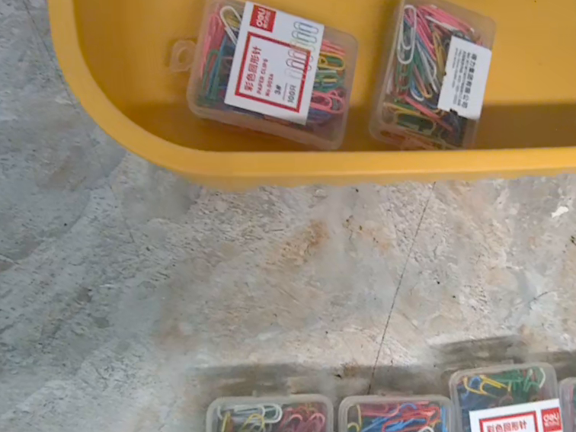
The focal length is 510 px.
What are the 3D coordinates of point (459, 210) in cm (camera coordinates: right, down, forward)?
(9.1, -0.2, 25.8)

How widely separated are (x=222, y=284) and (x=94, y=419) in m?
0.073

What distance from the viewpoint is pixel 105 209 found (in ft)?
0.823

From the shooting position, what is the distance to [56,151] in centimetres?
25.6

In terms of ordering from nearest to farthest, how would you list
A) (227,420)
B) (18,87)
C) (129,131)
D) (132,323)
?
(129,131)
(227,420)
(132,323)
(18,87)

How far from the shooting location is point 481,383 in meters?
0.217

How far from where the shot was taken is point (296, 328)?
24.2 cm

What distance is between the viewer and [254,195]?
25.5cm

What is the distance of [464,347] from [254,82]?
0.503ft

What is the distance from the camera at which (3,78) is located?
0.862 feet

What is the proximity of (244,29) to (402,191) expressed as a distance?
0.331 feet

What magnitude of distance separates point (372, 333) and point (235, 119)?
0.111 meters

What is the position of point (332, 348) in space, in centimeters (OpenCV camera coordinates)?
(2.2, 6.0, 24.0)

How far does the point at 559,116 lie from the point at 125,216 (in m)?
0.230

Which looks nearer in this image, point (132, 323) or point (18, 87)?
point (132, 323)

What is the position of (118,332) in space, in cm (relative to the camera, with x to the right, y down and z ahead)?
(-7.0, 4.9, 23.9)

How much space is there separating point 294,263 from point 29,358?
11.5 centimetres

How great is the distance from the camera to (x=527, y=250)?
254mm

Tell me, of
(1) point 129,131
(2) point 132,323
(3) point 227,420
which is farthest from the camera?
(2) point 132,323

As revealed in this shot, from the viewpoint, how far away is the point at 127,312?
0.241m

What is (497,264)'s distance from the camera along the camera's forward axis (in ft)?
0.828

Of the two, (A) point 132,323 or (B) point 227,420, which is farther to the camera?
(A) point 132,323

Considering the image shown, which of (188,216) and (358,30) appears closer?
(188,216)
